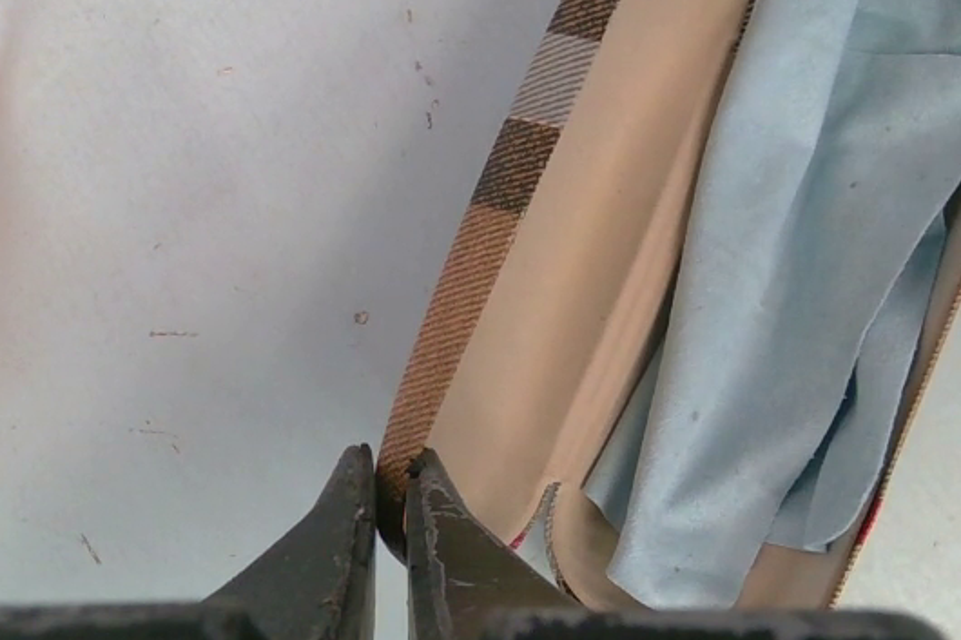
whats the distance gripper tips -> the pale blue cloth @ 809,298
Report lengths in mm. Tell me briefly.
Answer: Close to 100 millimeters.
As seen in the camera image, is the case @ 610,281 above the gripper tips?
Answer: Yes.
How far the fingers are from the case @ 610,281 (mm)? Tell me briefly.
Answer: Around 64 millimeters, I'd say.
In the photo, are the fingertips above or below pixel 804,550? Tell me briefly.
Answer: The fingertips appear above pixel 804,550 in the photo.
